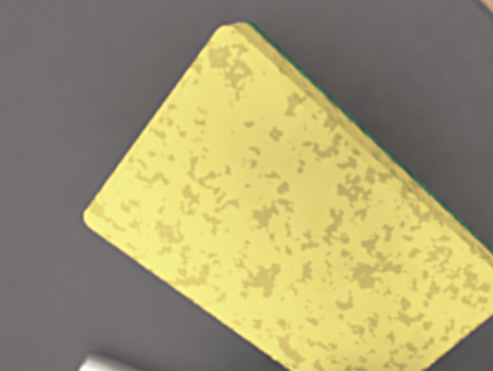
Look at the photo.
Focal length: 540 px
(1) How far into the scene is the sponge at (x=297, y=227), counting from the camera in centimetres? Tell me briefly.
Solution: Around 14.5 cm.
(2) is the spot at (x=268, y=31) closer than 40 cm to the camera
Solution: Yes
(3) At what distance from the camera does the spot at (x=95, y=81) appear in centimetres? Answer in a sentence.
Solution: It's roughly 17.1 cm from the lens.
